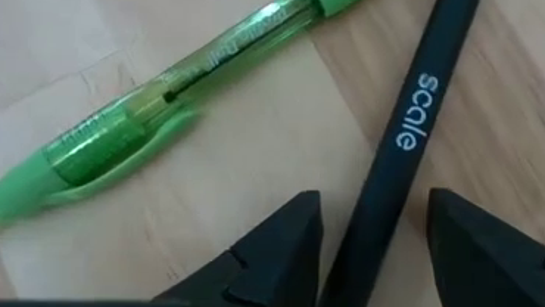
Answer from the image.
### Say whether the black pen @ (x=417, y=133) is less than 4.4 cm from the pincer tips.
yes

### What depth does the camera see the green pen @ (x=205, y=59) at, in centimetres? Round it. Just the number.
11

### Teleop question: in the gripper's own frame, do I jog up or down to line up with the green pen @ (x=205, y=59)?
up

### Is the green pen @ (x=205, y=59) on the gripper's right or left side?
left

